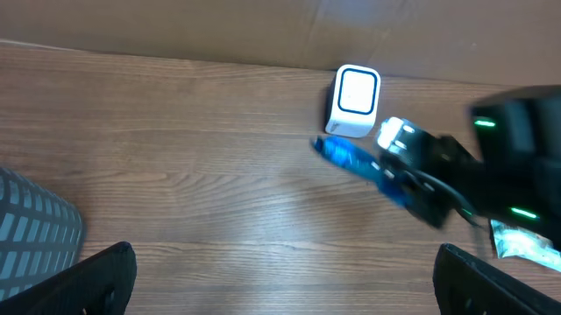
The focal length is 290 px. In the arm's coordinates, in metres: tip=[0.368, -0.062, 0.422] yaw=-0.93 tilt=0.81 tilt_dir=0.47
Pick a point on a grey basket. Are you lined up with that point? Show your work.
Grey basket: at (41, 222)
Going straight down, the gripper lands at: (239, 259)
Offset right in the picture ≈ -0.239 m
Offset up in the picture ≈ 0.038 m
Picture right, in the arm's axes = (cos(yaw), sin(yaw)) = (cos(-0.93), sin(-0.93)) = (0.598, -0.802)
Picture up, in the arm's axes = (-sin(yaw), cos(yaw)) = (0.802, 0.598)
Move = offset right * picture right + offset up * picture up = -0.239 * (0.598, -0.802) + 0.038 * (0.802, 0.598) = (-0.112, 0.214) m
Goal = tip + move = (0.368, -0.062) + (-0.112, 0.214) = (0.256, 0.152) m
Distance to move = sqrt((-0.112)^2 + 0.214^2) = 0.242 m
Lined up (within 0.02 m)? 0.242 >= 0.02, so no
